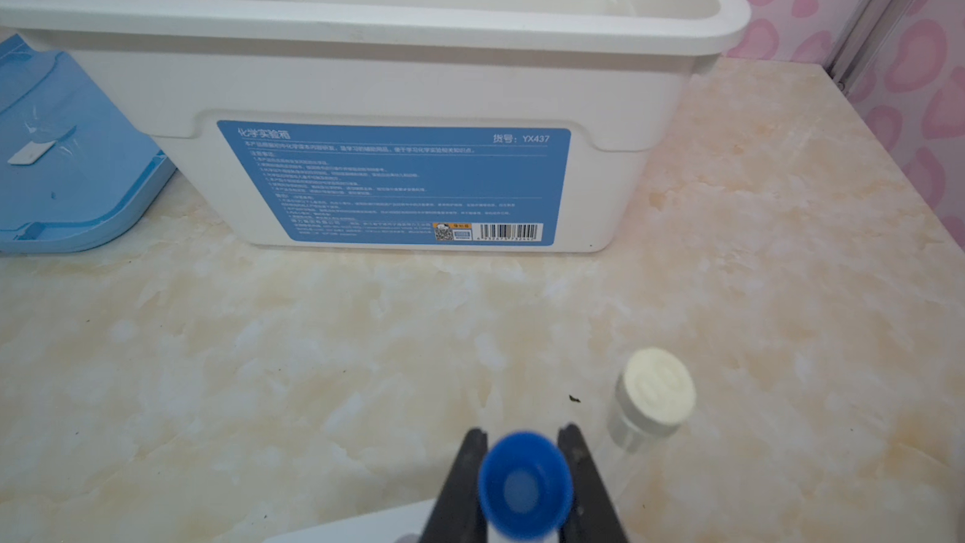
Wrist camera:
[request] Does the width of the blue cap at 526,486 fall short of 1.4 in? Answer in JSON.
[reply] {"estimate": true}
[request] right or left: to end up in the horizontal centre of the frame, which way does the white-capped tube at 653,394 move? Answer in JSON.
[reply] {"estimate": "left"}
